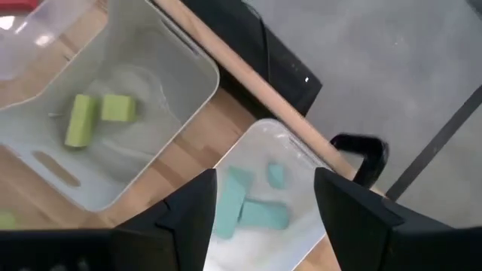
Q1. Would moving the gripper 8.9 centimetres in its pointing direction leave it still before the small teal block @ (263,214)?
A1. Yes

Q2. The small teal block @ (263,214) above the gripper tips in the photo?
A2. No

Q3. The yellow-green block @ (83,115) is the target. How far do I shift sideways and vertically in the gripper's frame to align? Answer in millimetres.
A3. Left: 205 millimetres, then down: 23 millimetres

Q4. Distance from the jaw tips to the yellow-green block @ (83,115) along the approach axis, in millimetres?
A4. 184 millimetres

